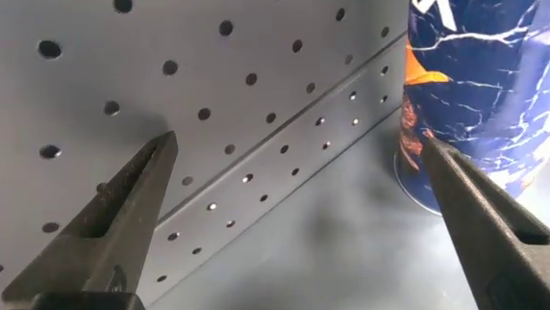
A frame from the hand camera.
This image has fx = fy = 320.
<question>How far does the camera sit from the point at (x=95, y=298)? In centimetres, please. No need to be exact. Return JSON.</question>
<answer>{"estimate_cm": 6}</answer>
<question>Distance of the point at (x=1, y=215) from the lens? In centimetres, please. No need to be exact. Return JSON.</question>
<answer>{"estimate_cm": 10}</answer>
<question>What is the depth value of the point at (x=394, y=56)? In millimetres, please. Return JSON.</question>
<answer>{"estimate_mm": 179}</answer>
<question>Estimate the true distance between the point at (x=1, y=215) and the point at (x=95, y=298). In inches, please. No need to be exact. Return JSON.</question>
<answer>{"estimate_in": 3}</answer>
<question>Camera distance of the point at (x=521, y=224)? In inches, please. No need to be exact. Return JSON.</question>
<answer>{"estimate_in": 3}</answer>
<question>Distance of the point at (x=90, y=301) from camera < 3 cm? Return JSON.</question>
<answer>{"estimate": false}</answer>
